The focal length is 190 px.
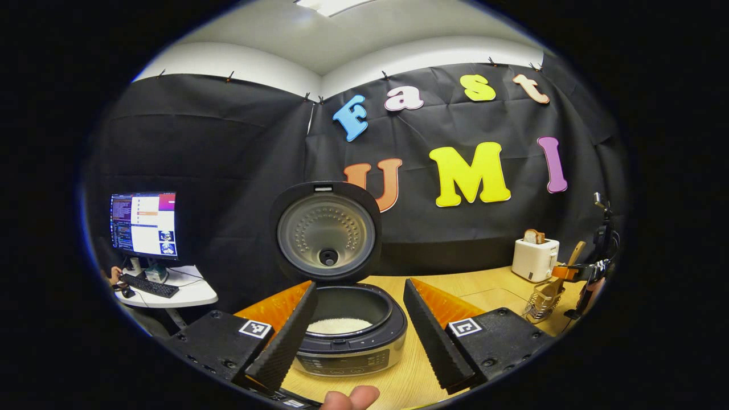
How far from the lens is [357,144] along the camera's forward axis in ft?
3.04

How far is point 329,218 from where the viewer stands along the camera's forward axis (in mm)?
334

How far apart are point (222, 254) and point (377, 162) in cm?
92.2

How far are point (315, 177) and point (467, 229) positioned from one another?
32.52 inches

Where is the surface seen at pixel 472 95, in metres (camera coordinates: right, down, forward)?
(0.526, -0.598, 0.588)

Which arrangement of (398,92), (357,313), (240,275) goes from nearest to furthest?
(357,313), (240,275), (398,92)

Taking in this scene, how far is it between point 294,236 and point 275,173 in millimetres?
711

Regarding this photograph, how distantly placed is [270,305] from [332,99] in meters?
1.30

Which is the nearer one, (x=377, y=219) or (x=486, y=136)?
(x=377, y=219)

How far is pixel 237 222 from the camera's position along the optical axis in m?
0.72

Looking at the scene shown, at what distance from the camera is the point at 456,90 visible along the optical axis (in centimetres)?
62.9

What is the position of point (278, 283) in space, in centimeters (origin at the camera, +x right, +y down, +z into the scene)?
(-46.5, 48.1, 84.1)

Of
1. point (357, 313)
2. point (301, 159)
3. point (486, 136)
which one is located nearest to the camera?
point (357, 313)

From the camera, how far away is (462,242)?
65.2 cm

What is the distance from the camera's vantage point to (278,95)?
0.86m

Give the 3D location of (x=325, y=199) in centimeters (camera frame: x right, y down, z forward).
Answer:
(-6.5, -1.4, 31.2)

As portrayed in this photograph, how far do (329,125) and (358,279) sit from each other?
1016mm

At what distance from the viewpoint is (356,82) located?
123.2 cm

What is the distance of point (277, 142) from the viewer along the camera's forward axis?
2.922 ft

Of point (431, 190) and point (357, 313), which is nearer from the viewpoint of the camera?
point (357, 313)

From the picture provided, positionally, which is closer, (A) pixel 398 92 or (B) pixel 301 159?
(A) pixel 398 92

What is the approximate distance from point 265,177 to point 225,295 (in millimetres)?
735

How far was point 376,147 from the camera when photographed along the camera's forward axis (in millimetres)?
871
